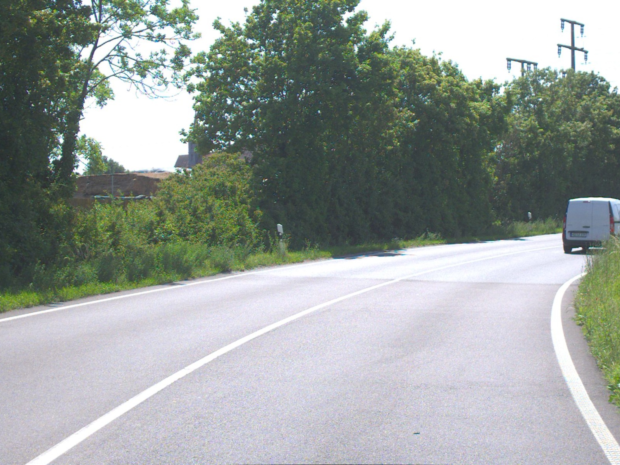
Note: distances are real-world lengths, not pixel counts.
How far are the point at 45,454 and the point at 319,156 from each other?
3529 centimetres

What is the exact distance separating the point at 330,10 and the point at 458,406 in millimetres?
32570

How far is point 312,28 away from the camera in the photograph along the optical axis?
40.1 metres

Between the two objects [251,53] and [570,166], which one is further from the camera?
[570,166]

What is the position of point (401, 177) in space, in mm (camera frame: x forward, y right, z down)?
(48916, 3358, -2028)

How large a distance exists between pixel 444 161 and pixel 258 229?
17.7 meters

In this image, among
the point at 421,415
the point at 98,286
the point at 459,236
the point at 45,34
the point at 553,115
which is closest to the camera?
the point at 421,415

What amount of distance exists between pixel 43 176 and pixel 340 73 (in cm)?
1766

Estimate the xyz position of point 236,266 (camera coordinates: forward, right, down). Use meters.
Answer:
(29.26, -1.62, 0.74)

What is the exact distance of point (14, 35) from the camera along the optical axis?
21.8 meters

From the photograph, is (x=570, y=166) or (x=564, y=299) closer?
(x=564, y=299)

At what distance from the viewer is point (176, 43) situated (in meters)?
28.3

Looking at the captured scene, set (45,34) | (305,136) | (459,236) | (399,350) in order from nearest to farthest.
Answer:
(399,350)
(45,34)
(305,136)
(459,236)

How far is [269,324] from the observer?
17210 mm

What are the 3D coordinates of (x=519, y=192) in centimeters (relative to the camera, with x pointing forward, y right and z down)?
(6279, 992, -191)

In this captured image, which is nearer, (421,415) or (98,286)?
(421,415)

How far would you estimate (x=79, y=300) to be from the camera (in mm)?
20545

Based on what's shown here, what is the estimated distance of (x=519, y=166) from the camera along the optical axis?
207 feet

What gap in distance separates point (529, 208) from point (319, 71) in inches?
939

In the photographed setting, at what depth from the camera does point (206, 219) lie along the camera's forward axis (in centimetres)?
3394

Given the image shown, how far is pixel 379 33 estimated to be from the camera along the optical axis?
146 feet

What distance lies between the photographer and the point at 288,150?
141ft

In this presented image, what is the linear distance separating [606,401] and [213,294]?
12423mm
